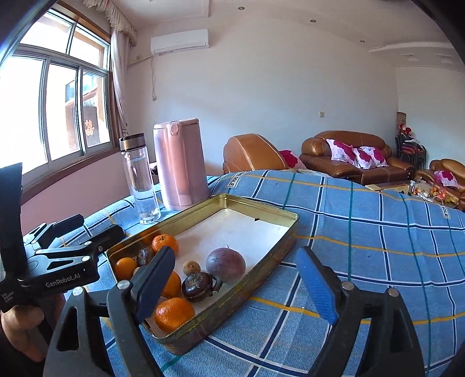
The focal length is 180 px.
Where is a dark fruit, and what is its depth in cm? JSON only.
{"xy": [197, 285], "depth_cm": 19.4}
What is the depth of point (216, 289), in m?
0.198
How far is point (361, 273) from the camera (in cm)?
20.8
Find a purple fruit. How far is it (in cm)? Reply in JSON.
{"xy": [226, 264], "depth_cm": 20.8}
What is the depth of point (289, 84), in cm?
217.0
